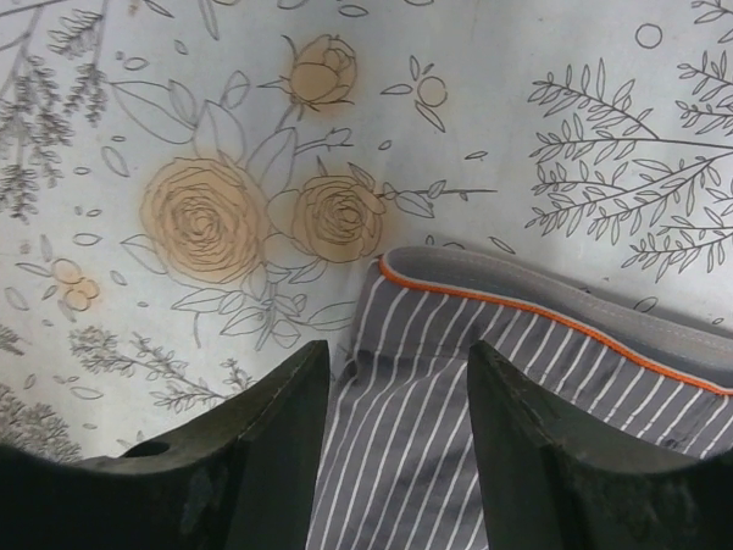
1. Estimate the distance between the camera and point x=534, y=15. Measure in metres.
0.130 metres.
2. Distance of the orange-piped waistband at x=560, y=307 relative to the underwear at x=609, y=390 in metres?
0.032 metres.
3. For this image, determine the depth of the orange-piped waistband at x=560, y=307. Measure in metres.
0.151 metres.
4. Q: distance between point x=148, y=72 and point x=629, y=333 in metres?
0.156 metres.
5. How far is point x=459, y=411 from me, looking through this camera in metres?
0.170 metres.
6. Ranking the underwear at x=609, y=390 and point x=423, y=495 by distance from the camera, which comes out farther?
Point x=423, y=495.
7. What's the range from the camera to point x=117, y=371 in metres?
0.184 metres.
